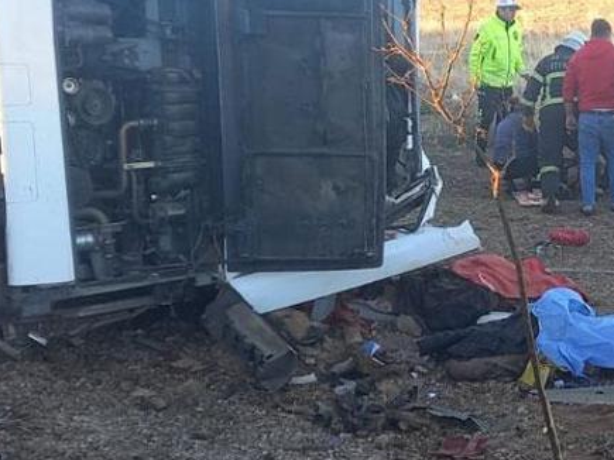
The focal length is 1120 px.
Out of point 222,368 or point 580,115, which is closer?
point 222,368

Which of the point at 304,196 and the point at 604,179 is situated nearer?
the point at 304,196

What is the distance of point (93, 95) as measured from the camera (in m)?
5.51

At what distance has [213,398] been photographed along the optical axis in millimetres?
5513

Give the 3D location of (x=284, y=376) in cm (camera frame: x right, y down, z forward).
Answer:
(-11, 73, 563)

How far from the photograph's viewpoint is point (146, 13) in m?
5.65

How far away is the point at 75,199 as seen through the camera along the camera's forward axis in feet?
17.7

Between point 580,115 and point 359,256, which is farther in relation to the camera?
point 580,115

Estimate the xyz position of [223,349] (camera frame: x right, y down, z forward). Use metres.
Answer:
(-0.44, 0.63, 5.97)

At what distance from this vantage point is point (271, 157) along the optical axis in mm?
5776

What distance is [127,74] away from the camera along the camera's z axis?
5585 mm

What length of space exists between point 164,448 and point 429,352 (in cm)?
176

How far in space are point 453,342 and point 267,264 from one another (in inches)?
43.0

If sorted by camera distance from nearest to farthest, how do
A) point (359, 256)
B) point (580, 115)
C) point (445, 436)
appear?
1. point (445, 436)
2. point (359, 256)
3. point (580, 115)

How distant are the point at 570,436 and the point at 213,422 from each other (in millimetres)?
1640

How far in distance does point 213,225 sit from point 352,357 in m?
1.02

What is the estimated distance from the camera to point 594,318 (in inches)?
236

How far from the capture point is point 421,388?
5688 millimetres

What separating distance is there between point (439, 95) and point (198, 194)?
8.87ft

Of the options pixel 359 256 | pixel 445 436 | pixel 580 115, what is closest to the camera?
pixel 445 436

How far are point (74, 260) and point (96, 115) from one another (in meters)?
0.74

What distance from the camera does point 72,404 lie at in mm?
5376

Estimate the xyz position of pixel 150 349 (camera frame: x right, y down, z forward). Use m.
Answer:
(-0.84, 0.64, 6.08)
